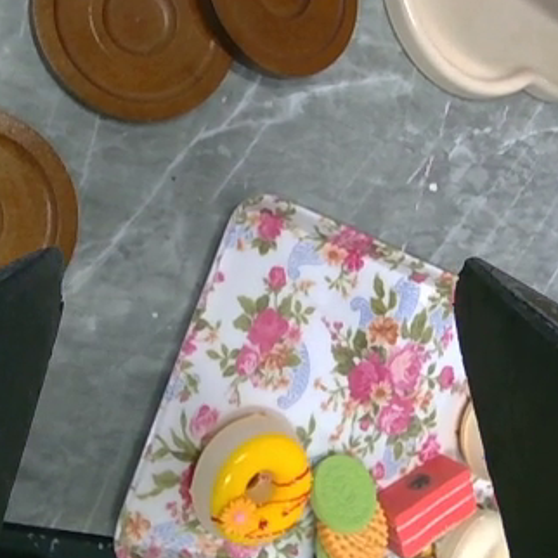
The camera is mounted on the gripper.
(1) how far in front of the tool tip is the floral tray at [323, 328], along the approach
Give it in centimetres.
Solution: About 11.8 centimeters
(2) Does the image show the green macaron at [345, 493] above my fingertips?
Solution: No
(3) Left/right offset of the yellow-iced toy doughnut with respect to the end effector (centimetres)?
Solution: Left: 1.1 centimeters
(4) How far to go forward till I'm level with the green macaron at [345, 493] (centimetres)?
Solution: About 3.5 centimeters
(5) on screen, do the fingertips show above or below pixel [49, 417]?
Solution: Above
